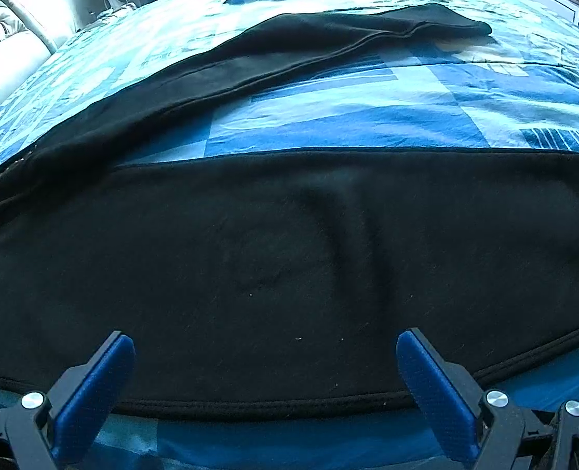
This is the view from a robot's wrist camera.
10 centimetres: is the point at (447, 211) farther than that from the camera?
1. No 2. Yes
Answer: 2.
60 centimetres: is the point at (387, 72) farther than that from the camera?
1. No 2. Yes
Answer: 1.
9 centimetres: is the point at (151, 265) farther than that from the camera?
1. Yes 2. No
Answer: 1.
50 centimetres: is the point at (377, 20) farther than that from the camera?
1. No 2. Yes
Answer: 1.
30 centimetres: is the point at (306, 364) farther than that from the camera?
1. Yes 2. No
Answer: 2.
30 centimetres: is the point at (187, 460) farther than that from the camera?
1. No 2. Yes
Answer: 1.
